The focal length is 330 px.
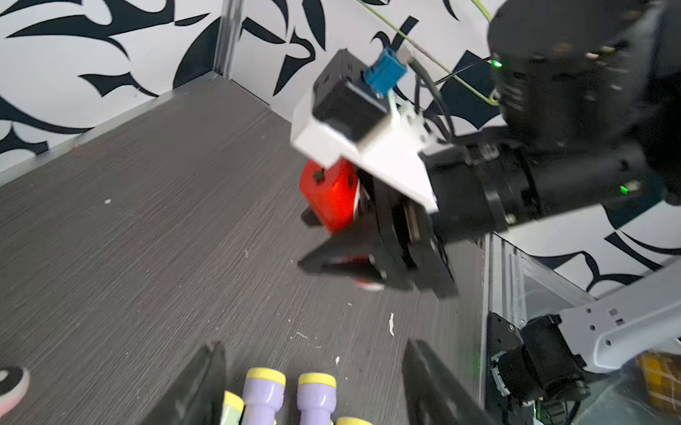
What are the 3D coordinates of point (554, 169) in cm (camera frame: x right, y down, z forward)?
(10.9, -2.2, 18.0)

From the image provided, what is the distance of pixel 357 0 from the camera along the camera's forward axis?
2.039 ft

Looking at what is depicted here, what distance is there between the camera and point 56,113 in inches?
17.84

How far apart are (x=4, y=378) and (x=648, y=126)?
468 mm

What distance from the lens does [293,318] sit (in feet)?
1.57

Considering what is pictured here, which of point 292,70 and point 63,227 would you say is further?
point 292,70

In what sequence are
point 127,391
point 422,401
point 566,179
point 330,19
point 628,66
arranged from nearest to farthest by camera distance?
point 422,401 → point 628,66 → point 566,179 → point 127,391 → point 330,19

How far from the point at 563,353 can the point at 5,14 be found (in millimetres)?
781

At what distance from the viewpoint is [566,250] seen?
781 mm

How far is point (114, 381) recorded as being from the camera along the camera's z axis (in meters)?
0.35

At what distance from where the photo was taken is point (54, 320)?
353 mm

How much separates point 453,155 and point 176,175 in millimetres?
478

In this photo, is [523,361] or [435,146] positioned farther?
[523,361]

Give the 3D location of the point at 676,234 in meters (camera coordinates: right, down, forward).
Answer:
(0.618, 0.032, 0.682)

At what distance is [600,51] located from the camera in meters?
0.12

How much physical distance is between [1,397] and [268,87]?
2.325 feet

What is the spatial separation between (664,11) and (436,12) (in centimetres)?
54.9

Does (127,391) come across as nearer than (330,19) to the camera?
Yes

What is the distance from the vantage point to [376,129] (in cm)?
16.0

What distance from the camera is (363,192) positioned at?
21.3cm

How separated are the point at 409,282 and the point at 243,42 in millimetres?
746

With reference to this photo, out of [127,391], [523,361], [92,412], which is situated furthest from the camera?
[523,361]

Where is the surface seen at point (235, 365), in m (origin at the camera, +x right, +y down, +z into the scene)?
(-0.130, 0.173, 0.414)
